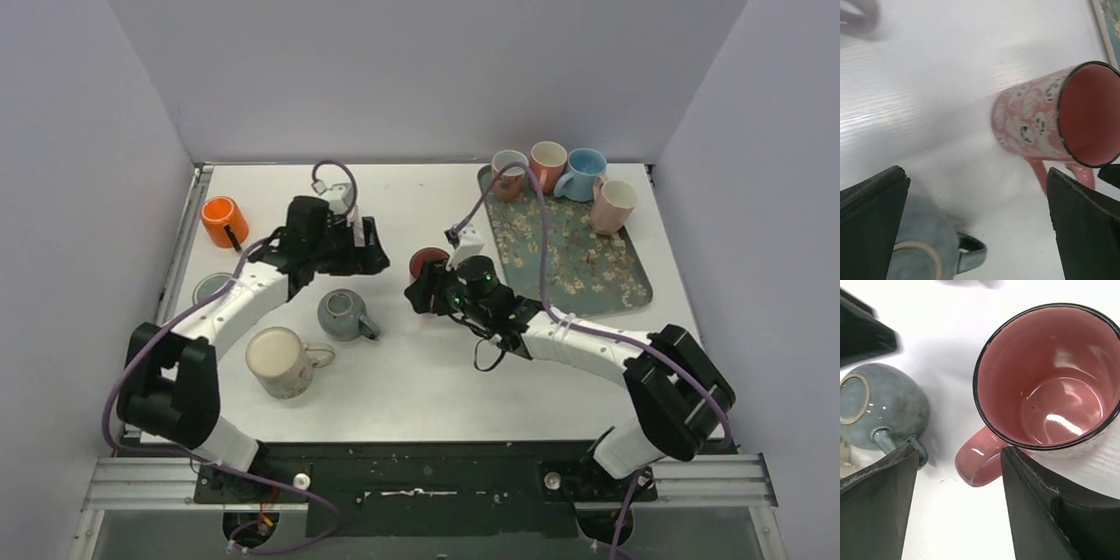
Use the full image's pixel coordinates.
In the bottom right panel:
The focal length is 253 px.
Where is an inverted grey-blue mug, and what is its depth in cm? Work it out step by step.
Location: (877, 405)
Endpoints: (872, 450), (891, 366)
Size in the image = sqrt((891 - 872)**2 + (450 - 366)**2) = 86 px
Physical size ~ 8.9 cm
Depth = focal length * physical size / size in the image = 253 * 8.9 / 86 = 26.2 cm
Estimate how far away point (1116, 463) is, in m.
0.216
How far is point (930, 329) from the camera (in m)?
0.338
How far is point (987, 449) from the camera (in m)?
0.158
